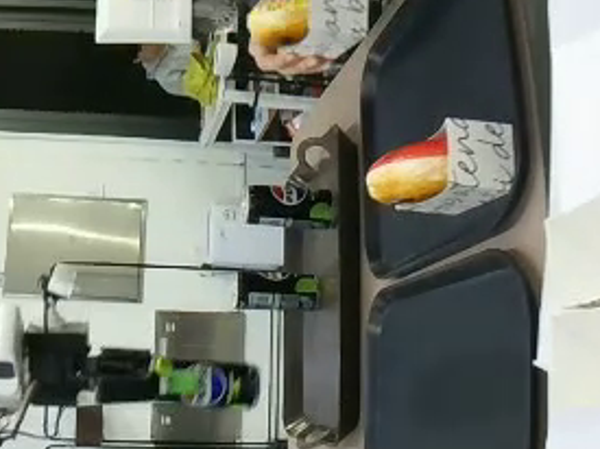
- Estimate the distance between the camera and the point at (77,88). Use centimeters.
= 407.6
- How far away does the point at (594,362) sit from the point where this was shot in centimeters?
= 37.3
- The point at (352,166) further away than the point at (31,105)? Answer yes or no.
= no
